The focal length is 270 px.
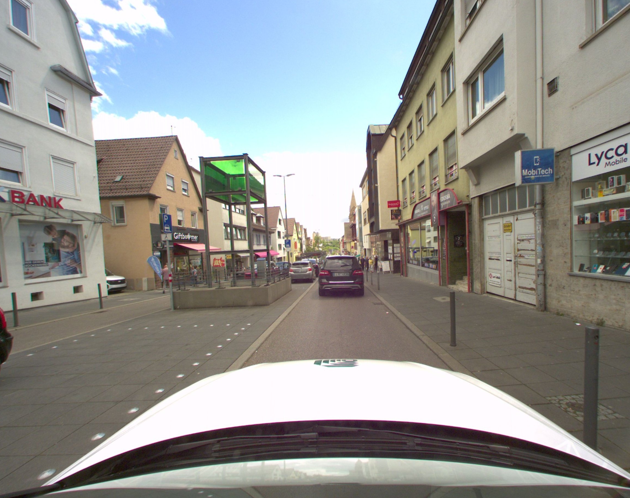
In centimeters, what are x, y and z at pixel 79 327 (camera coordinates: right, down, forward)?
(-646, 216, 773)

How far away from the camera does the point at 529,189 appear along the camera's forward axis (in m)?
6.16

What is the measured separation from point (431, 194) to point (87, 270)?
16898 millimetres

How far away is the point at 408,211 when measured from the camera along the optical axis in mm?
16304

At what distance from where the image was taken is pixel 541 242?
220 inches

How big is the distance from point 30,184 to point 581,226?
1833cm

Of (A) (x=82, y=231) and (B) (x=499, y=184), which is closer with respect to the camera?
(B) (x=499, y=184)

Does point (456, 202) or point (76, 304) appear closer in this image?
point (456, 202)

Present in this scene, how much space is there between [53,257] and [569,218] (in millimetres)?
18483

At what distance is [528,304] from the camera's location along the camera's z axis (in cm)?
623

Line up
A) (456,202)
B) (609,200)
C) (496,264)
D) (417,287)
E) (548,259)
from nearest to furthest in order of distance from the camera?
(609,200)
(548,259)
(496,264)
(456,202)
(417,287)

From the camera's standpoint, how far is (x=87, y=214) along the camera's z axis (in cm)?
1418

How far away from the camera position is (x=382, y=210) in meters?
21.6

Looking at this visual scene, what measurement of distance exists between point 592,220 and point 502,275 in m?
3.12

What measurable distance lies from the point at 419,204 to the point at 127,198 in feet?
60.5

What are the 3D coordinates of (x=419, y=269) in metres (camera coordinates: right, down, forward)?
(5.99, 1.15, 14.71)

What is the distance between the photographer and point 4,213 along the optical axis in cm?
1084

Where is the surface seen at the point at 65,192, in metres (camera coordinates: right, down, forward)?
(-11.49, -2.57, 13.24)

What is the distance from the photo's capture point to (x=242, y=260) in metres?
37.8

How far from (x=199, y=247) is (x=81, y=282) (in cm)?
939

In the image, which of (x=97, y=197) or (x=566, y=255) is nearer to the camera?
(x=566, y=255)

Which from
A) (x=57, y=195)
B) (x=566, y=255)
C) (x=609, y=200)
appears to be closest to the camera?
(x=609, y=200)

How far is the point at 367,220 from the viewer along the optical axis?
30.5 metres
